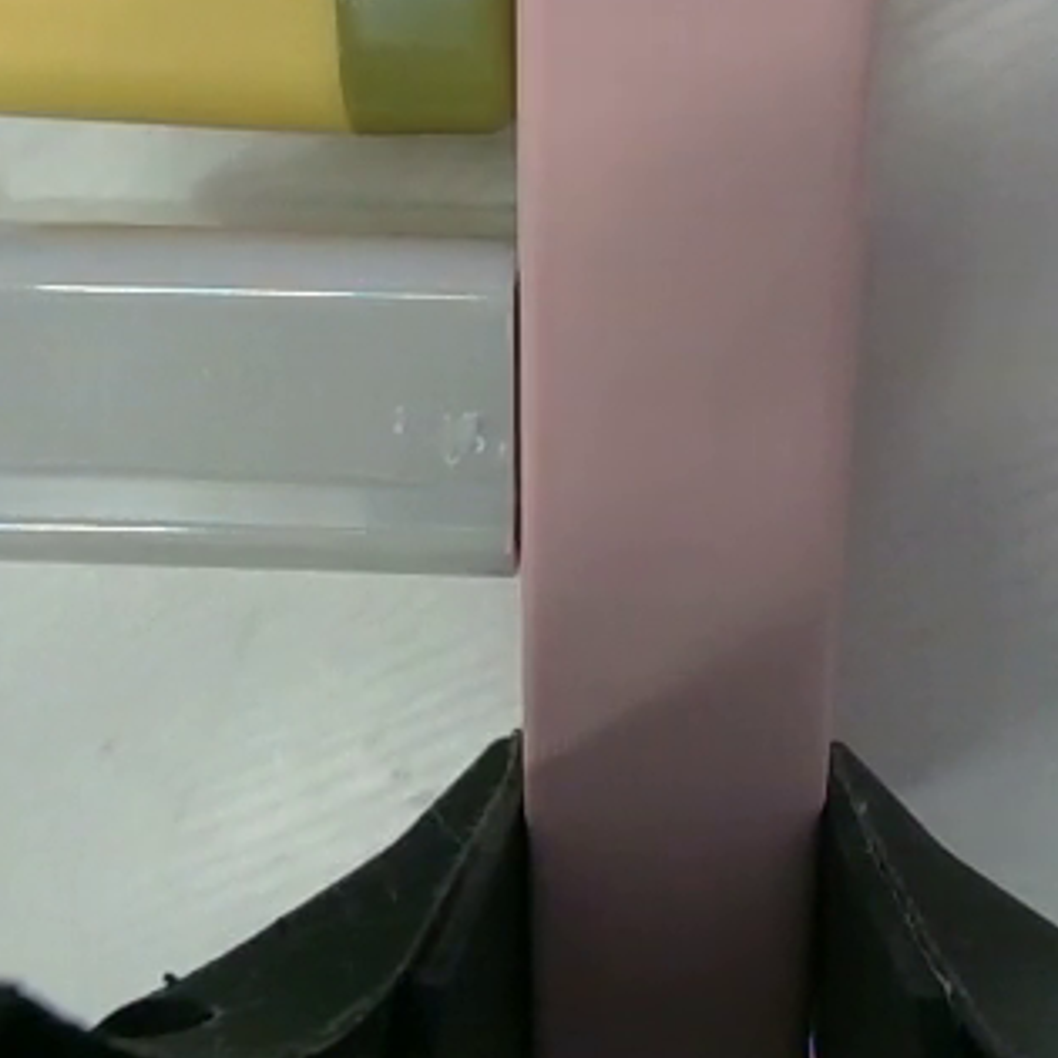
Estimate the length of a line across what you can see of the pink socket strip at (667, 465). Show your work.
Physical size ≈ 2.7 cm
Edge pixels: (522, 465), (844, 465)
Apparent size = 844 − 522 = 322 px
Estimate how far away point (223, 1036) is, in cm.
6.9
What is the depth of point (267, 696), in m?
0.180
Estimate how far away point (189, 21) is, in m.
0.102
